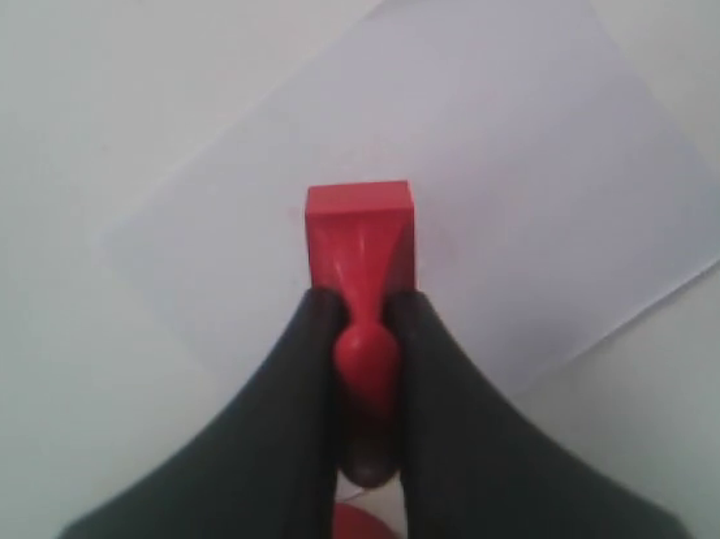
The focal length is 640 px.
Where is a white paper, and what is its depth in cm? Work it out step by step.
Position in the image: (504, 137)
Opposite edges: (308, 62), (548, 370)
Span in the image = sqrt((548 - 308)**2 + (370 - 62)**2) = 390 px
Physical span ~ 10.7 cm
Distance = focal length * physical span / span in the image = 640 * 10.7 / 390 = 17.6 cm
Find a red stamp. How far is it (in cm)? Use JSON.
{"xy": [358, 220], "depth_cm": 11.7}
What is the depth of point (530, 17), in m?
0.164
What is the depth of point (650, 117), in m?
0.166
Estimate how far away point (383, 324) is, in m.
0.112
